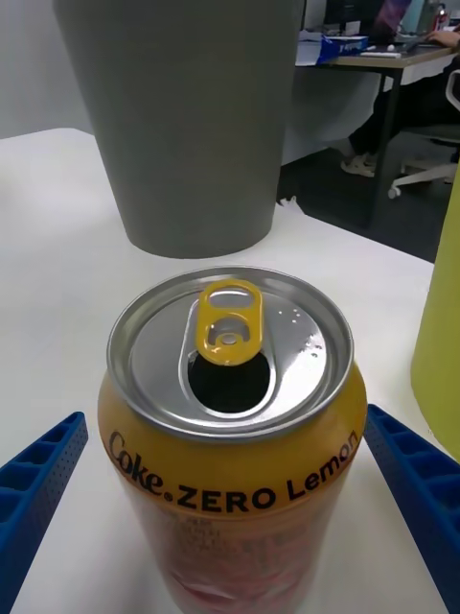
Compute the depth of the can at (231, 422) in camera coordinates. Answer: 3.0in
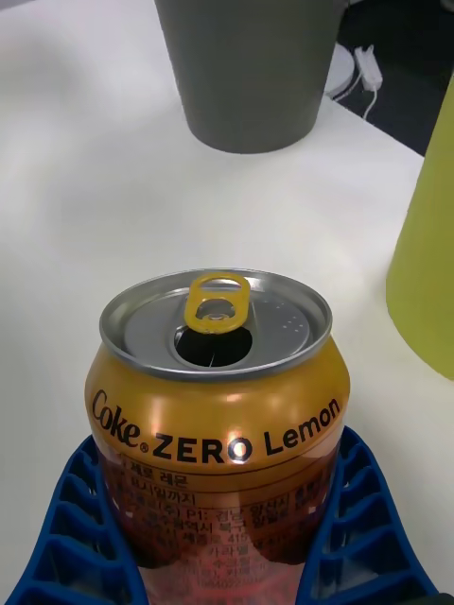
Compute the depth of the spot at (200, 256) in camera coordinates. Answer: 13.7in
